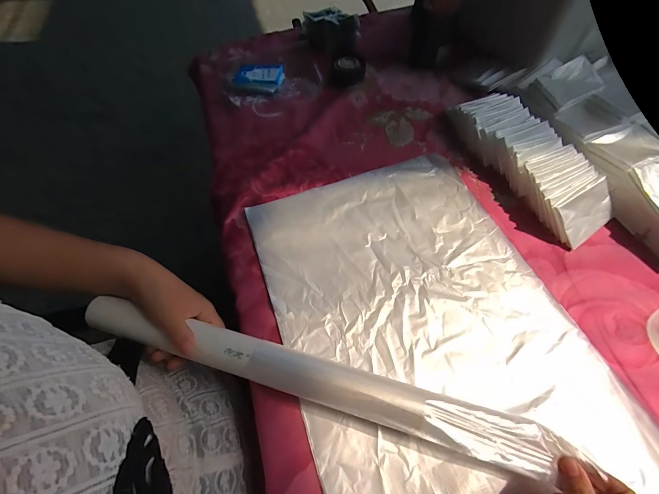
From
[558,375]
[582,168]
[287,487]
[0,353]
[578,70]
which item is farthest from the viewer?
[578,70]

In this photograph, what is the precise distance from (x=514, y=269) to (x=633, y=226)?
17.1cm

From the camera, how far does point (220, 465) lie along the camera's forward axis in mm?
293

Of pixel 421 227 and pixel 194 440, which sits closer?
pixel 194 440

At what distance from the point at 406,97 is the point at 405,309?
1.249ft

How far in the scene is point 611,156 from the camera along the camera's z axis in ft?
1.29

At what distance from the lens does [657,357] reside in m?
0.31

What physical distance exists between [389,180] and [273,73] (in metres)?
0.33

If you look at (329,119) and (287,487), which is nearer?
(287,487)

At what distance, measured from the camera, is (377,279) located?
14.53 inches

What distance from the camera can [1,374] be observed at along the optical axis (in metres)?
0.17

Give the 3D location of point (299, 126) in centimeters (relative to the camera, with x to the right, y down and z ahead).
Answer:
(-5.1, -20.2, 50.3)

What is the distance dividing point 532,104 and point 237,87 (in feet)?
1.66

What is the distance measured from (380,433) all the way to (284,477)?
9.8cm

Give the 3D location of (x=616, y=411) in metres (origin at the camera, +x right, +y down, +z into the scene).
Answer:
(0.274, 0.157, 0.285)

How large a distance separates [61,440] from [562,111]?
63.7 centimetres

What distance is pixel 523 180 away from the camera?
1.329ft

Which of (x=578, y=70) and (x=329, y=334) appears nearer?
(x=329, y=334)

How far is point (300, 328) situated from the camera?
0.34 meters

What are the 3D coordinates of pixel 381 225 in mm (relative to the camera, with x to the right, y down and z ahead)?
(71, -29, 408)

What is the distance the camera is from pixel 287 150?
0.47m

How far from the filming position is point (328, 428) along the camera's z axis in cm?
29.0

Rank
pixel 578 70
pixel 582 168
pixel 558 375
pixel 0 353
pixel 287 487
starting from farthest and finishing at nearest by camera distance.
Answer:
1. pixel 578 70
2. pixel 582 168
3. pixel 558 375
4. pixel 287 487
5. pixel 0 353
